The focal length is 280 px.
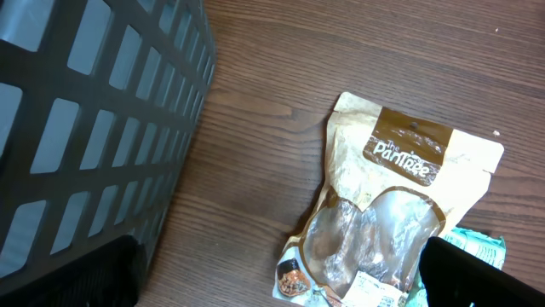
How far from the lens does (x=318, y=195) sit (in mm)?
298

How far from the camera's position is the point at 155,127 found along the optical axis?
0.612ft

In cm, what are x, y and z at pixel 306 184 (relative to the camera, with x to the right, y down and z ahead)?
(3.6, 3.3, 29.9)

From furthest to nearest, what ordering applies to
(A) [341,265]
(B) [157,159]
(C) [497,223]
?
(C) [497,223]
(A) [341,265]
(B) [157,159]

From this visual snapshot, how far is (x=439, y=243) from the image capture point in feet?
0.280

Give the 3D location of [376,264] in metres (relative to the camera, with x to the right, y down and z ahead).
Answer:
(0.098, 0.105, 0.261)

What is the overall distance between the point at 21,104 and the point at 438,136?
297 mm

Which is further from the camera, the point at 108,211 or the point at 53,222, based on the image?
the point at 108,211

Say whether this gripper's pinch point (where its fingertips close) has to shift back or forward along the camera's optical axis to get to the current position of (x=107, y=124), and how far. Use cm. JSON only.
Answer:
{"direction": "forward", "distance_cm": 3.3}

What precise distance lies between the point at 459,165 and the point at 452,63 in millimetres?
117

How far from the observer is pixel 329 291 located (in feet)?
0.882

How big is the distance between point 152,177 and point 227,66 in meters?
0.155

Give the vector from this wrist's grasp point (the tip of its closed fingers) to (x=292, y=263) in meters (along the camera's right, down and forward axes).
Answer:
(0.020, 0.075, 0.179)

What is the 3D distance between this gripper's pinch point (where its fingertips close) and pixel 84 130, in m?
0.090

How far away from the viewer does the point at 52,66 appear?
8.7 centimetres

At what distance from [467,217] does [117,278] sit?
0.330 meters

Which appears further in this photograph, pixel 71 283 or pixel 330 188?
pixel 330 188

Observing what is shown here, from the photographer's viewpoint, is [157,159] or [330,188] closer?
[157,159]

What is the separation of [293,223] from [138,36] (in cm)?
23.0

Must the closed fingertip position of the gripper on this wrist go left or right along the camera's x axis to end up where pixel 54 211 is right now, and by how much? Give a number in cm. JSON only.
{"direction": "left", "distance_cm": 8.8}

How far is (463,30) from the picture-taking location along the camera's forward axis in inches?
11.68

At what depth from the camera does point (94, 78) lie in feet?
0.354

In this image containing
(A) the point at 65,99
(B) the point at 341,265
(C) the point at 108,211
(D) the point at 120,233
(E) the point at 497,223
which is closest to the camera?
(A) the point at 65,99

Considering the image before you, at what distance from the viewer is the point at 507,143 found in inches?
11.47

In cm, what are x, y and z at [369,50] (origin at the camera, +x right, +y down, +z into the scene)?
(10.4, -11.3, 30.1)

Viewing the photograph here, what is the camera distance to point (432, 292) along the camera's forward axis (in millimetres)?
87

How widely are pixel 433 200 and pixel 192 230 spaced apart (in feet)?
0.812
